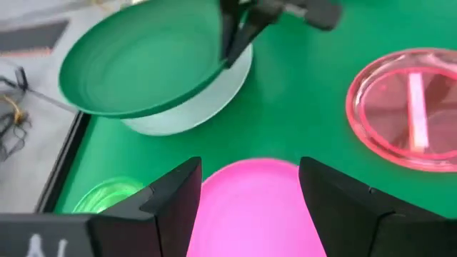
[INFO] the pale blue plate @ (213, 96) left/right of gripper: Left
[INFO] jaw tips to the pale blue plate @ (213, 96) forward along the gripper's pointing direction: 23.8 cm
